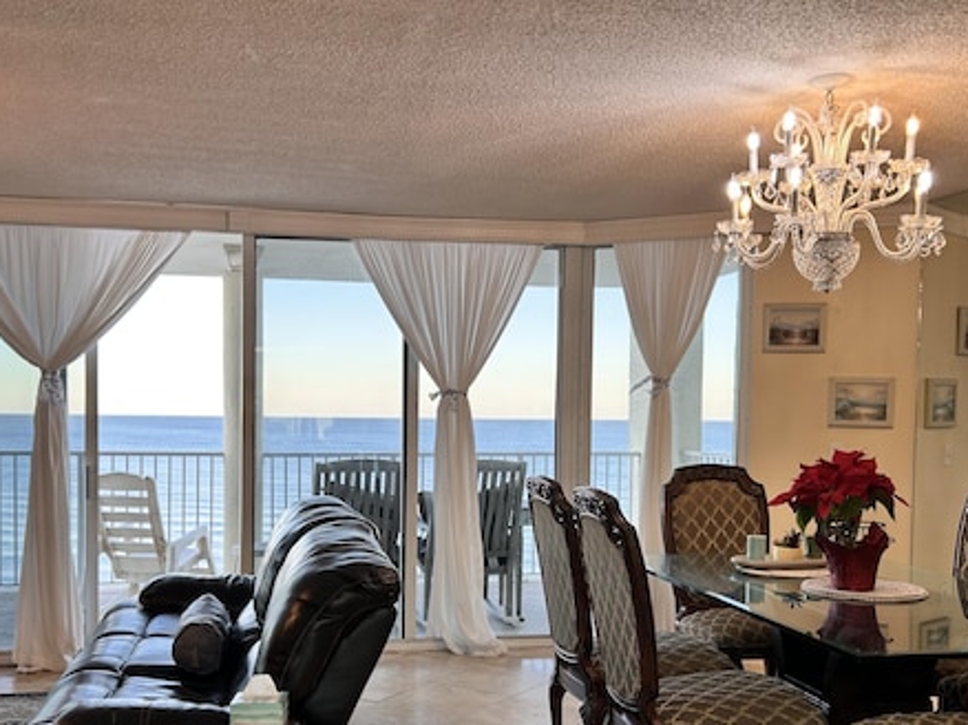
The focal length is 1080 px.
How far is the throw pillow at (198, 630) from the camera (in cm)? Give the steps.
Endpoints: (212, 593), (192, 675)
Real span: about 26.4 cm
Span in the image = sqrt((212 - 192)^2 + (675 - 593)^2) = 84 px
Depth = focal length * real span / span in the image = 1080 * 26.4 / 84 = 339.4 cm
